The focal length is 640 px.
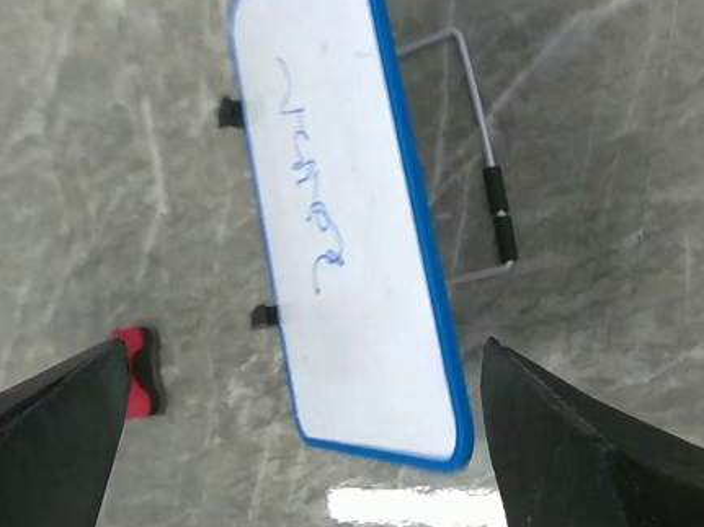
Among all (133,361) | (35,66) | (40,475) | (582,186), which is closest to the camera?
(40,475)

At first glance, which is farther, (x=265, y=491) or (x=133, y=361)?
(x=133, y=361)

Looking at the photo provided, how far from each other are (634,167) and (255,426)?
0.300 m

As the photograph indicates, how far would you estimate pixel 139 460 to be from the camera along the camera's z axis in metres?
0.516

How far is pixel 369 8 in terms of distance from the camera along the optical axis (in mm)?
250

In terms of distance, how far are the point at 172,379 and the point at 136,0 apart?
0.316m

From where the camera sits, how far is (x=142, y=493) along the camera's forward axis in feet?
1.682

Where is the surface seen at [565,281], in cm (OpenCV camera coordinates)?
(11.8, 1.0, 36.1)

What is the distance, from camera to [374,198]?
26.7 cm

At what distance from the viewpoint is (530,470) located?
0.112 meters

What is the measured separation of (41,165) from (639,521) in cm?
61.9

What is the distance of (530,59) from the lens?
0.374m

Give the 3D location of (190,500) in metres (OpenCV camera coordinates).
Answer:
(-0.126, 0.184, 0.489)

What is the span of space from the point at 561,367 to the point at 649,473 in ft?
0.978

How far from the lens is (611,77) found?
353 millimetres

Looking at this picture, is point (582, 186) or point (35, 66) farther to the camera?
point (35, 66)

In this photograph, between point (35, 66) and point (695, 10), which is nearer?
point (695, 10)

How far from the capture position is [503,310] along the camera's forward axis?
1.236 ft

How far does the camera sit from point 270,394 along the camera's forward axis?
0.455 metres

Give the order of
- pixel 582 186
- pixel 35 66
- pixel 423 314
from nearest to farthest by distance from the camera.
1. pixel 423 314
2. pixel 582 186
3. pixel 35 66

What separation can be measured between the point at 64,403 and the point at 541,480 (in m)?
0.083

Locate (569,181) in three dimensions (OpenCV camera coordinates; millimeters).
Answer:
(120, -45, 362)

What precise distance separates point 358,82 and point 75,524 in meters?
0.202
